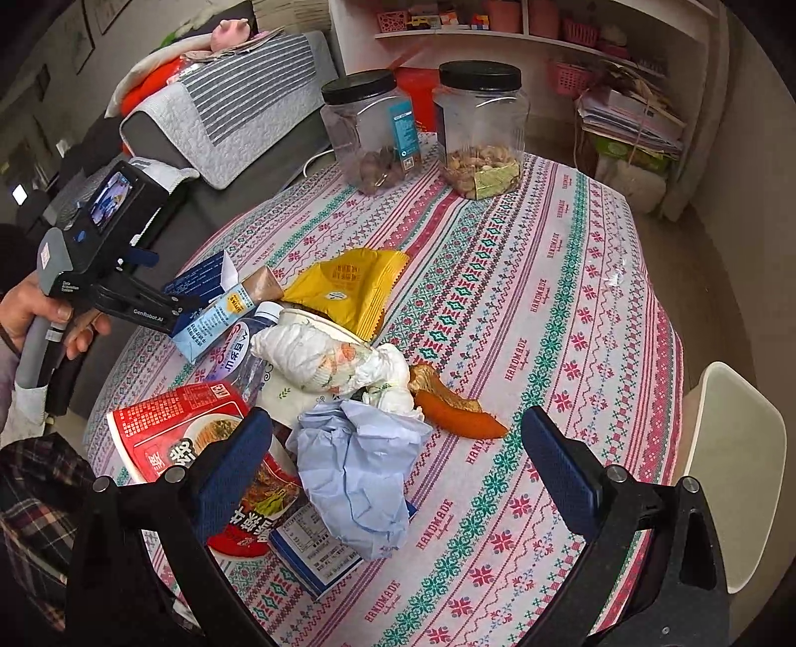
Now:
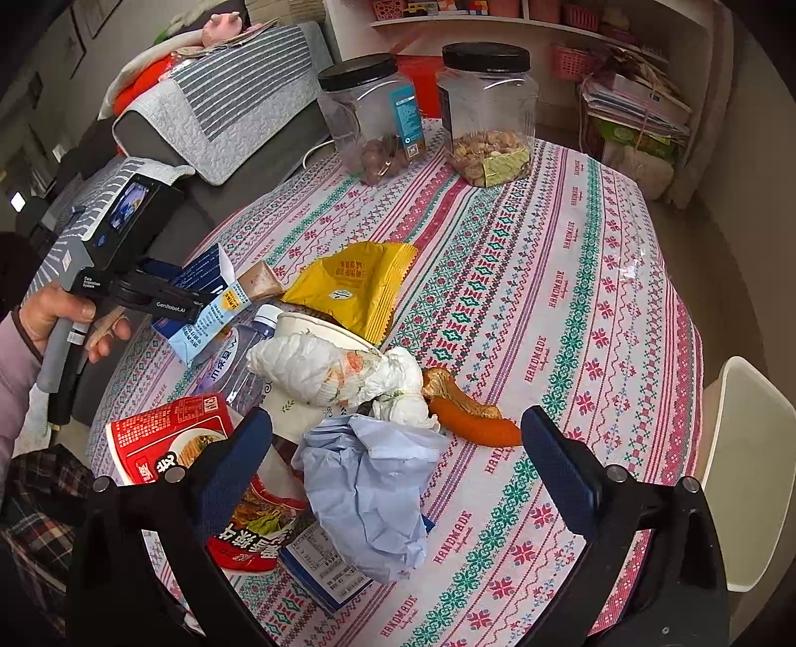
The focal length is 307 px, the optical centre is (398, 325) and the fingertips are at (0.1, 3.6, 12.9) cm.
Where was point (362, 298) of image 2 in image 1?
[355, 300]
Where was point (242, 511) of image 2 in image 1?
[253, 493]
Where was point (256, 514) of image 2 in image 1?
[264, 495]
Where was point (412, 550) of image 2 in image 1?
[395, 530]
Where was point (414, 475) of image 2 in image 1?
[398, 456]
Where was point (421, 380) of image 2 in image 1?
[407, 375]
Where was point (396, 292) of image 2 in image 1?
[387, 294]
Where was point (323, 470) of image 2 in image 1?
[315, 448]
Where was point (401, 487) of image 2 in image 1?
[387, 472]
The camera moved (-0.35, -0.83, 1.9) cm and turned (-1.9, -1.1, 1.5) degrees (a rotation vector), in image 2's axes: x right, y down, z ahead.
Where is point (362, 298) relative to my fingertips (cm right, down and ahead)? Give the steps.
In image 1: (355, 300)
Lens distortion: small
Corrected for the turn = (355, 300) rotated by (1.9, 1.1, -1.5) degrees = (360, 291)
Shift in y = 291 − 298 = -7 px, too small to triangulate
Estimated depth ≈ 23.2 cm
Right of the camera = (x − centre x) × depth / focal length = (362 − 398) × 23.2 / 307 = -2.7 cm
Down from the camera = (y − centre y) × depth / focal length = (298 − 325) × 23.2 / 307 = -2.0 cm
Offset = (right, down, depth) − fingertips = (-2.7, -2.0, 23.2) − (0.1, 3.6, 12.9) = (-2.8, -5.6, 10.3) cm
If I closed now, would that point be between the fingertips? no
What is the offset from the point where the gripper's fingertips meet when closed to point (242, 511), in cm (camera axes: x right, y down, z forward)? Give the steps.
In image 1: (253, 493)
Lens distortion: too large to triangulate
Estimated depth ≈ 12.0 cm
Right of the camera ≈ -8.0 cm
Down from the camera ≈ 9.5 cm
Offset = (right, down, depth) − fingertips = (-8.0, 9.5, 12.0) − (0.1, 3.6, 12.9) = (-8.1, 5.9, -0.9) cm
If I closed now, would that point be between the fingertips? no
